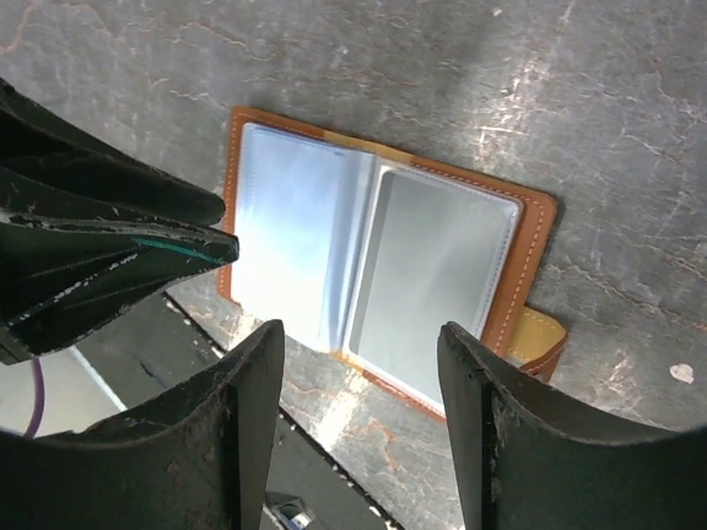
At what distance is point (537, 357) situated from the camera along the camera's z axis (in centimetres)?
17.9

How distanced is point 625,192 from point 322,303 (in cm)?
13.2

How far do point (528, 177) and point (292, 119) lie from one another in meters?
0.110

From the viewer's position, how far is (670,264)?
15.0 centimetres

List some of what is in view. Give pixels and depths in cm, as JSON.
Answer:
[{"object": "holder", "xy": [381, 257], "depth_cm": 20.3}]

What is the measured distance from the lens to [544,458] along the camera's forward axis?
0.062 meters

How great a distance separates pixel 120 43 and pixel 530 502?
1.031ft

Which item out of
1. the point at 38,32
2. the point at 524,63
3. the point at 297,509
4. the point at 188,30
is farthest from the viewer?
the point at 38,32

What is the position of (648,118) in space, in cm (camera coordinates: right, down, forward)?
(9.1, -4.5, 14.5)

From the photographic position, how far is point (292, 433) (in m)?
0.270

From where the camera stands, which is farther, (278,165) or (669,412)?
(278,165)

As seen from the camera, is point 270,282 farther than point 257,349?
Yes

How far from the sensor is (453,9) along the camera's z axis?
0.172 meters

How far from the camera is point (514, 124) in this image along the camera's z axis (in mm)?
168

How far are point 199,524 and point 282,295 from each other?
168mm

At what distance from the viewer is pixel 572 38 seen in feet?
0.501

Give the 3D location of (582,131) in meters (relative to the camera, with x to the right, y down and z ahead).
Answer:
(0.075, -0.044, 0.157)

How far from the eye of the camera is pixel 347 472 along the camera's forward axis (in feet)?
0.829
